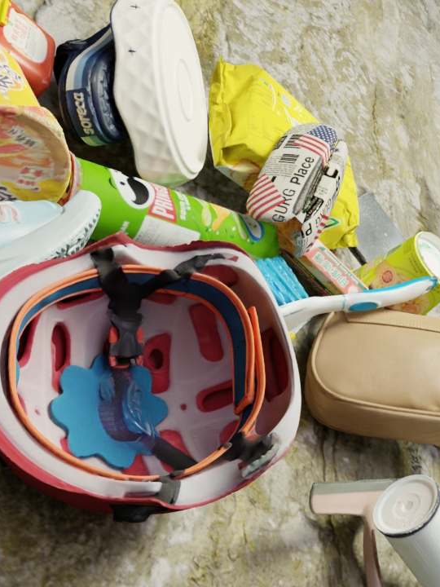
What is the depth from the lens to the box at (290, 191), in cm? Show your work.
Edge pixels: (337, 135), (279, 243)
Physical size across the view ≈ 13.1 cm
Apparent size = √((337 − 279)² + (243 − 135)²) = 123 px
Focal length ≈ 750 px
Depth = focal length × physical size ÷ apparent size = 750 × 13.1 ÷ 123 = 79.9 cm
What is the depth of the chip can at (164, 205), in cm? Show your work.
Edge pixels: (72, 188), (279, 255)
Physical size across the view ≈ 21.3 cm
Apparent size = √((279 − 72)² + (255 − 188)²) = 218 px
Depth = focal length × physical size ÷ apparent size = 750 × 21.3 ÷ 218 = 73.3 cm
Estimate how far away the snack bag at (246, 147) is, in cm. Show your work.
Edge pixels: (210, 90), (358, 225)
Physical size across the view ≈ 24.4 cm
Apparent size = √((358 − 210)² + (225 − 90)²) = 200 px
Depth = focal length × physical size ÷ apparent size = 750 × 24.4 ÷ 200 = 91.5 cm
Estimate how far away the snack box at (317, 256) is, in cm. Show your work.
Edge pixels: (276, 225), (345, 294)
Physical size across the view ≈ 11.2 cm
Apparent size = √((345 − 276)² + (294 − 225)²) = 98 px
Depth = focal length × physical size ÷ apparent size = 750 × 11.2 ÷ 98 = 85.7 cm
